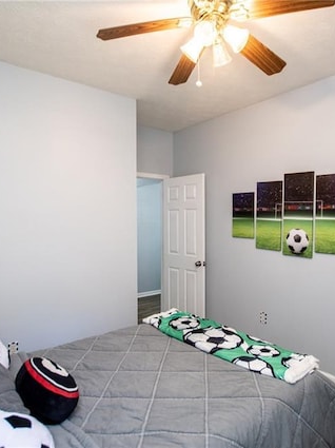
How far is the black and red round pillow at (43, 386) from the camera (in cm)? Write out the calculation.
Endpoints: (18, 370), (74, 410)
Actual size ≈ 27.9 cm
Size in the image = √((74 − 18)² + (410 − 370)²) = 69 px
Focal length ≈ 310 px
Depth = focal length × actual size / size in the image = 310 × 27.9 / 69 = 125.3 cm
